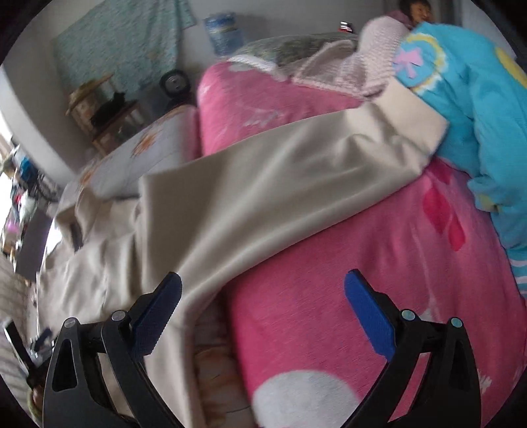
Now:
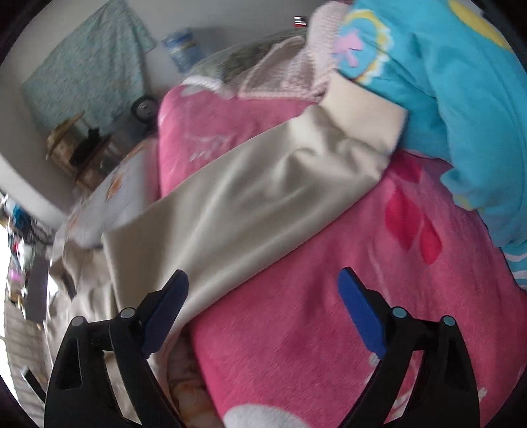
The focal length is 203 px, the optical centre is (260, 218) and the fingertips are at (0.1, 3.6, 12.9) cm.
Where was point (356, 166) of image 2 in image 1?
[404, 159]
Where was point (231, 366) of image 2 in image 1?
[283, 325]
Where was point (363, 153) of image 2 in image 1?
[411, 149]
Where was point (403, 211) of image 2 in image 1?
[437, 203]
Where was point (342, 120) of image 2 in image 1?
[394, 120]
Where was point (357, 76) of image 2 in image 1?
[413, 86]
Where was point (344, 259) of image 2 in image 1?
[393, 231]
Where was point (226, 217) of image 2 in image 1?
[287, 177]
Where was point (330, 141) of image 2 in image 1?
[386, 134]
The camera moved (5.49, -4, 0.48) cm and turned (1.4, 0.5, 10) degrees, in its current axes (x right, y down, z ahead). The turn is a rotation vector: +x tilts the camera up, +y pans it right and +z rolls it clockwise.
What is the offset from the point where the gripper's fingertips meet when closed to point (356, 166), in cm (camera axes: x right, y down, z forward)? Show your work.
In image 1: (404, 159)
Lens distortion: too large to triangulate
Estimated depth ~ 18.6 cm
Right of the camera ~ 9.7 cm
Down from the camera ~ -5.3 cm
From the fingertips = (right, down, depth) - fingertips = (9.7, -5.3, 18.6) - (0.1, 3.6, 12.9) = (9.6, -8.9, 5.7) cm
Between the fingers? no
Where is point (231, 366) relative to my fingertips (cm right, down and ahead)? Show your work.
In image 1: (283, 325)
Lens distortion: too large to triangulate
Estimated depth ~ 13.6 cm
Right of the camera ~ -2.5 cm
Down from the camera ~ 12.4 cm
From the fingertips = (right, down, depth) - fingertips = (-2.5, 12.4, 13.6) - (0.1, 3.6, 12.9) = (-2.6, 8.8, 0.7) cm
Between the fingers? no
